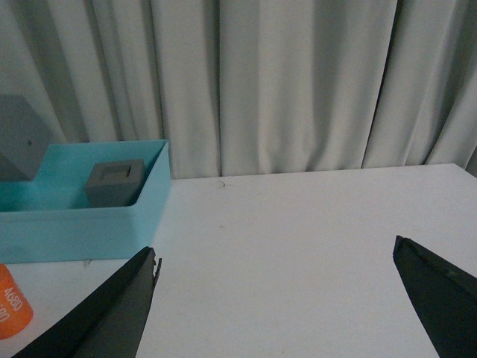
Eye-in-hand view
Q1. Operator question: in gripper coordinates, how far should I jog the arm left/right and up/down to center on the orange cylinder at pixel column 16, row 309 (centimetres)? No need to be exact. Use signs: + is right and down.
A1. -27, 24

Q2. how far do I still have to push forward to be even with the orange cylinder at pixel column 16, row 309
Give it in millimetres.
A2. 150

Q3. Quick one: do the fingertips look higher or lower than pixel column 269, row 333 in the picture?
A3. higher

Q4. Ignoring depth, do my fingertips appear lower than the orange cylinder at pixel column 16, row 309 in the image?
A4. no

